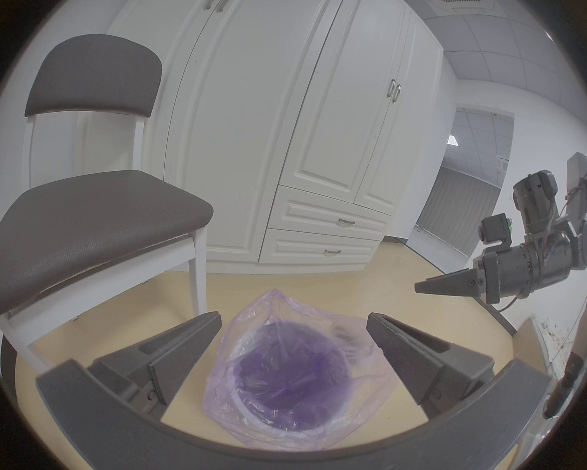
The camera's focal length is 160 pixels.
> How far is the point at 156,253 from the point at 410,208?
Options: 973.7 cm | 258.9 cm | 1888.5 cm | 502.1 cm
258.9 cm
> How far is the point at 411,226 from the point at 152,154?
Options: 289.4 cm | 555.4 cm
289.4 cm
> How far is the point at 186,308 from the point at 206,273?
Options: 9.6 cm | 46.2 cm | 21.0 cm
21.0 cm
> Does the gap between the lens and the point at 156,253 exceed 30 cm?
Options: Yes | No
No
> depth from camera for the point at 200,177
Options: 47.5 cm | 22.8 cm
47.5 cm
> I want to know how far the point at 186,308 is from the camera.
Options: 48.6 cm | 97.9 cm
48.6 cm
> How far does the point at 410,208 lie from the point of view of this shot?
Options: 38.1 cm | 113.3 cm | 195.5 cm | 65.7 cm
195.5 cm
